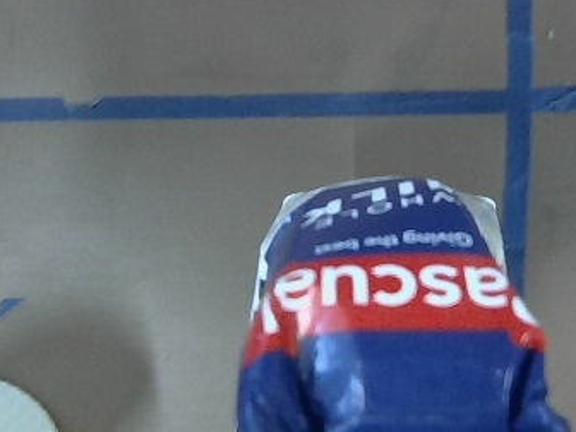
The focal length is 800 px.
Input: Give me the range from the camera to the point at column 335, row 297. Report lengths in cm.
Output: I'd say 12.7 cm.
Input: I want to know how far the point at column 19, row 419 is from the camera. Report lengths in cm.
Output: The point at column 19, row 419 sits about 35.5 cm away.
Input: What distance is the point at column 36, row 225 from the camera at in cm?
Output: Looks like 35.5 cm.
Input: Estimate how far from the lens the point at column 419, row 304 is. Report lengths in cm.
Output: Its depth is about 12.2 cm.
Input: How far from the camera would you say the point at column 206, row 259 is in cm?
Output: That's 35.0 cm.
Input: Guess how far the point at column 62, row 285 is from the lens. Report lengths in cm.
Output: It's 36.0 cm away.
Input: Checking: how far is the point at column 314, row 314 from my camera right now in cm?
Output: Close to 12.6 cm.
